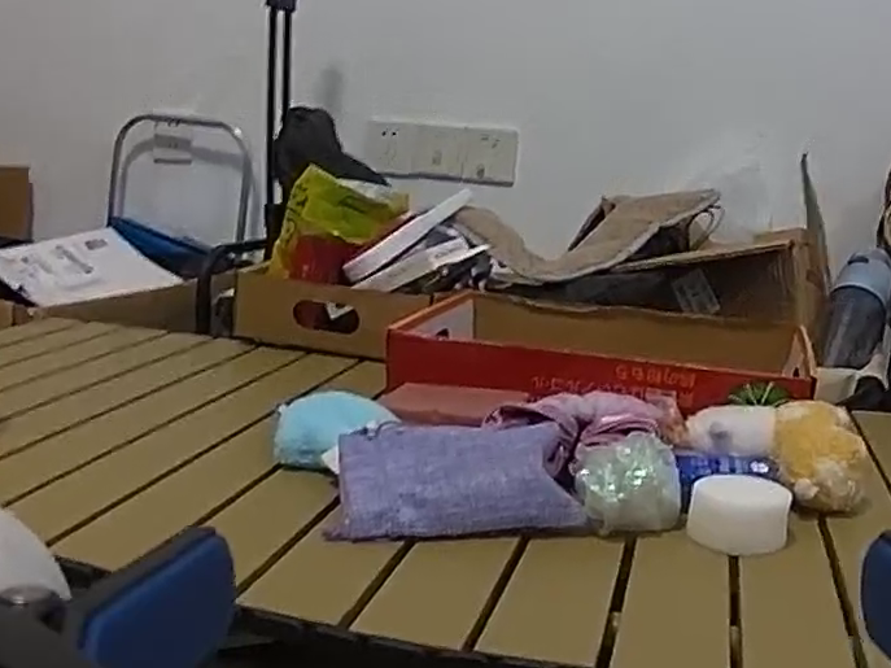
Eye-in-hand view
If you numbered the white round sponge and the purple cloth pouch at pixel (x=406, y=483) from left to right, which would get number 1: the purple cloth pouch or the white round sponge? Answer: The purple cloth pouch
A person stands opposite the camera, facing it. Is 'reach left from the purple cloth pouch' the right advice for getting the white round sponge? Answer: Yes
